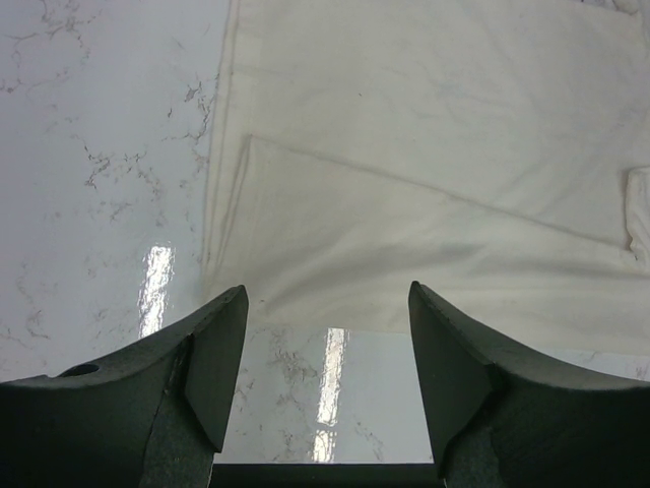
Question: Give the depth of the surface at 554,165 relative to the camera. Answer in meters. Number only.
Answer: 0.395

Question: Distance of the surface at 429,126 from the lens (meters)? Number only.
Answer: 0.359

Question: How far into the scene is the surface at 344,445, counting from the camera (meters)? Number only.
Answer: 0.326

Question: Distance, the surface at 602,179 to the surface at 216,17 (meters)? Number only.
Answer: 0.404

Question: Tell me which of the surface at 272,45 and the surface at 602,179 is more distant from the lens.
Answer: surface at 602,179

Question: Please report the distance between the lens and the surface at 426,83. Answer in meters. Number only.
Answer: 0.361

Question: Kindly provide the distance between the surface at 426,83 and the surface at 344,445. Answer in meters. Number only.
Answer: 0.323

